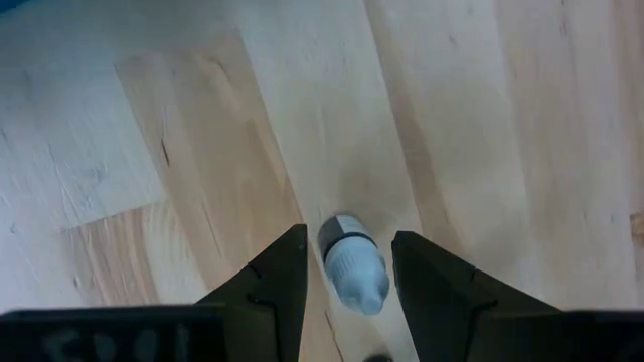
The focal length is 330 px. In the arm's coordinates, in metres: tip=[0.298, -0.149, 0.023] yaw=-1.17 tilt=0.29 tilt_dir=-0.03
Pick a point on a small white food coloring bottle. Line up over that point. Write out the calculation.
Small white food coloring bottle: at (352, 263)
Going straight down, the gripper lands at: (354, 241)
Error right in the image: about -0.005 m
Error up in the image: about 0.000 m
Image right, in the arm's axes = (cos(yaw), sin(yaw)) = (cos(-1.17), sin(-1.17)) = (0.390, -0.921)
Image up, in the arm's axes = (-sin(yaw), cos(yaw)) = (0.921, 0.390)
Move = error right * image right + error up * image up = -0.005 * (0.390, -0.921) + 0.000 * (0.921, 0.390) = (-0.002, 0.005) m
Goal = tip + move = (0.298, -0.149) + (-0.002, 0.005) = (0.296, -0.144) m
Length of the move = sqrt((-0.002)^2 + 0.005^2) = 0.005 m
Lined up before the move (within 0.02 m)? 0.005 < 0.02, so yes
